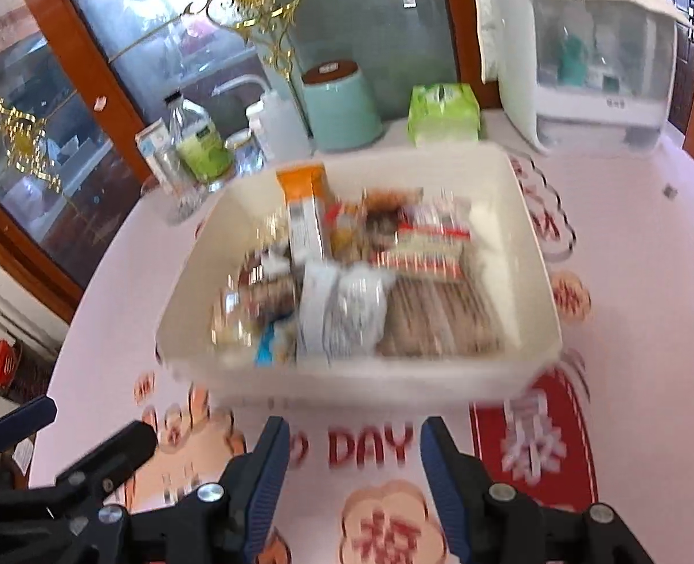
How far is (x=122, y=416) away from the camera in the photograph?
0.34 metres

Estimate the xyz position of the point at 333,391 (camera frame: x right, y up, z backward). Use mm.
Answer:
(-10, -81, -251)

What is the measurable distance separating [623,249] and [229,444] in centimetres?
45.9

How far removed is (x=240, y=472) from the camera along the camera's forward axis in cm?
8.2

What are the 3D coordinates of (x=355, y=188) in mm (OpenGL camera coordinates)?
(9, 106, -388)

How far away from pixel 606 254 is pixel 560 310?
0.343 ft

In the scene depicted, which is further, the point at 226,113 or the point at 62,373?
the point at 226,113

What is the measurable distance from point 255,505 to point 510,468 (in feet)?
0.72

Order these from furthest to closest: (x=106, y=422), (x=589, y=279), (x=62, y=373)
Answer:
(x=62, y=373) → (x=106, y=422) → (x=589, y=279)

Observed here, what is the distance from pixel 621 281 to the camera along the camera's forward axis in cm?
27.9

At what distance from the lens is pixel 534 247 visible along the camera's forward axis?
0.750ft

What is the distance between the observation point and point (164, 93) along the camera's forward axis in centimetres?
53.9

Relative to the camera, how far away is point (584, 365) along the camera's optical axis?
0.797 feet

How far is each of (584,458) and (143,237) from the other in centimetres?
71.5

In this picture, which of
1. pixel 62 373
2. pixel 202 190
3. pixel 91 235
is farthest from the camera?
pixel 91 235

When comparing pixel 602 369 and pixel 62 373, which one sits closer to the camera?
pixel 602 369

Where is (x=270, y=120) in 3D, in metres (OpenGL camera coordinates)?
(-0.119, 0.258, -0.503)

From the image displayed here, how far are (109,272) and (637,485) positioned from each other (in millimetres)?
796

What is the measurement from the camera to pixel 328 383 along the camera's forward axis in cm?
23.4

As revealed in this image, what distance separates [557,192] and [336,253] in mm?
288

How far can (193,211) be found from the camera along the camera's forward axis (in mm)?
565

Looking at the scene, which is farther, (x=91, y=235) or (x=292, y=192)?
(x=91, y=235)

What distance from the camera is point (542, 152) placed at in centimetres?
42.5
